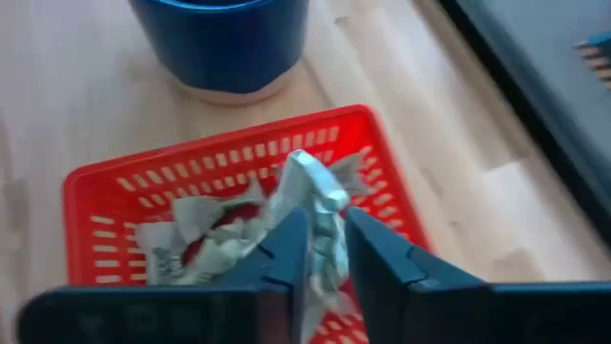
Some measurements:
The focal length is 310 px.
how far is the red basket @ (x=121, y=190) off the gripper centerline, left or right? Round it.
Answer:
left by 10 centimetres
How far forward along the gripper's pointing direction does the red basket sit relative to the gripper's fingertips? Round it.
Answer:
around 5 centimetres
